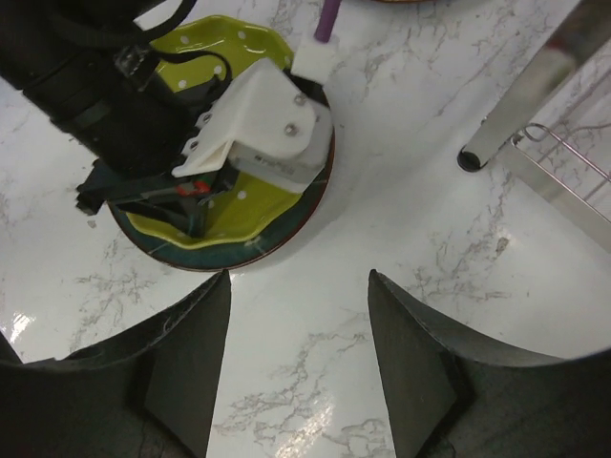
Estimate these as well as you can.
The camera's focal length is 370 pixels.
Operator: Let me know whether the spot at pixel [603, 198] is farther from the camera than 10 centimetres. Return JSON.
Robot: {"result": true}
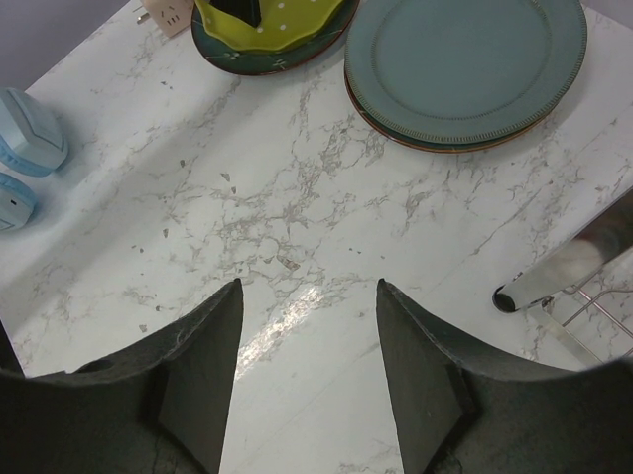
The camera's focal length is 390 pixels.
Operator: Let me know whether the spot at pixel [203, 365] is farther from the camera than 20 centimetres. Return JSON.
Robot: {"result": false}
